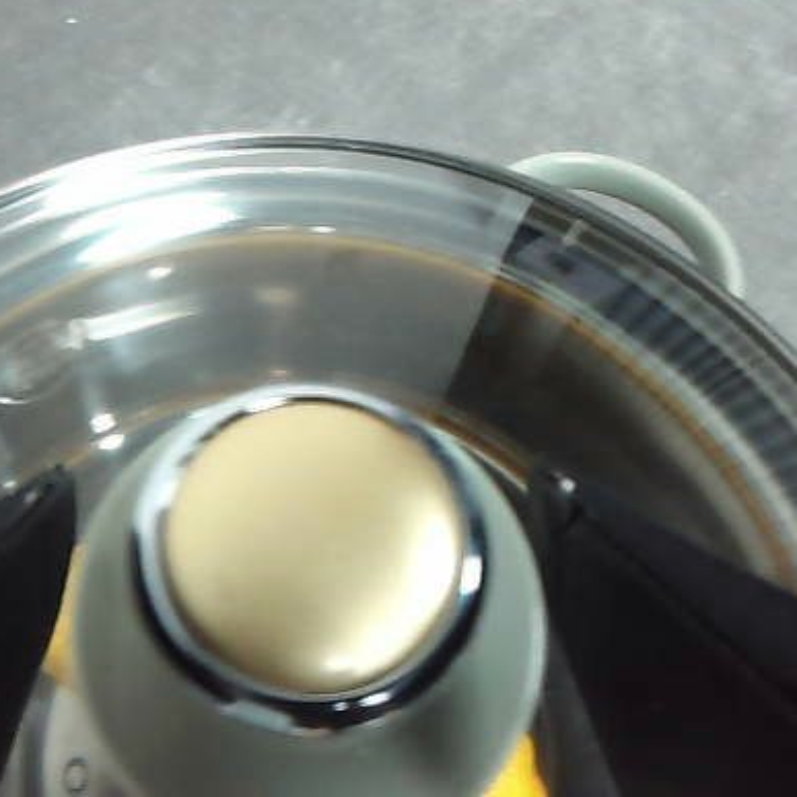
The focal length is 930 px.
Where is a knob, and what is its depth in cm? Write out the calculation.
Position in the image: (312, 577)
Endpoints: (209, 439), (416, 646)
Span in pixels = √((416 − 209)² + (646 − 439)²) = 293 px
Actual span ≈ 3.8 cm
Depth = focal length × actual span ÷ span in pixels = 930 × 3.8 ÷ 293 = 12.1 cm
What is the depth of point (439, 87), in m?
0.434
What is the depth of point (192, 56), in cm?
44.0
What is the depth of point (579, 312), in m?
0.222
